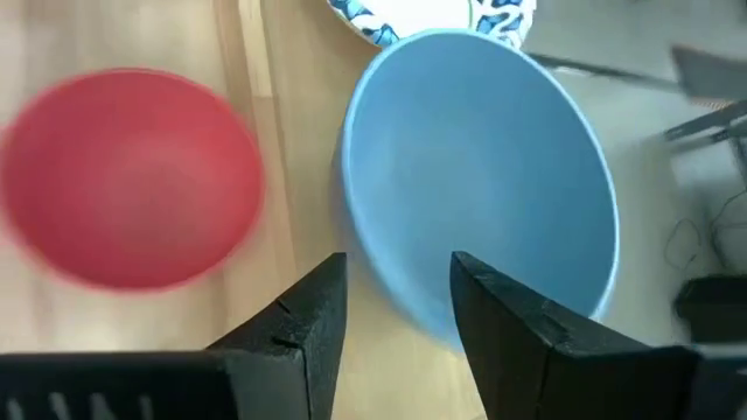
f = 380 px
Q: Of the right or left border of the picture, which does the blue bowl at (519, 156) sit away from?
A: left
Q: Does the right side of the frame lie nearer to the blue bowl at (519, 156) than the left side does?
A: yes
